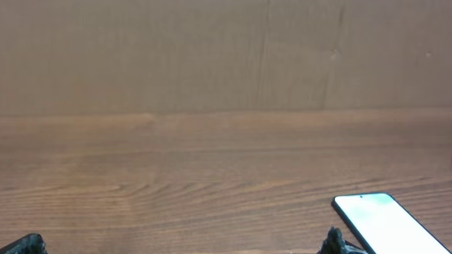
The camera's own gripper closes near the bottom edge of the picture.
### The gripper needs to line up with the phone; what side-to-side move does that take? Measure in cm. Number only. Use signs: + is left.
-22.0

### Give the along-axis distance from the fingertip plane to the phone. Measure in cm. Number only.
16.2

